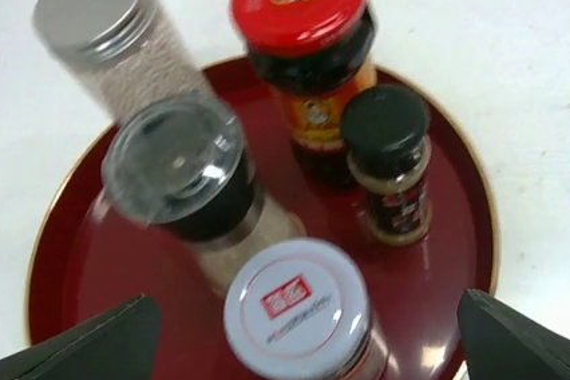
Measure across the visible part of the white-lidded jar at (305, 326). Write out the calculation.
Physical span: about 5.9 cm
Opposite edges: (235, 351), (368, 304)
Apparent span = sqrt((368 - 235)^2 + (351 - 304)^2) = 141 px
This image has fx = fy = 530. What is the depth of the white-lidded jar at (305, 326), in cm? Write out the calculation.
Distance from the camera = focal length * physical span / apparent span = 530 * 5.9 / 141 = 22.2 cm
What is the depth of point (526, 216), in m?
0.322
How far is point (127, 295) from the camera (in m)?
0.353
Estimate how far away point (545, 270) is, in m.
0.306
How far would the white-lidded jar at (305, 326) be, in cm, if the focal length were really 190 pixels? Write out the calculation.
Distance from the camera = focal length * physical span / apparent span = 190 * 5.9 / 141 = 8.0 cm
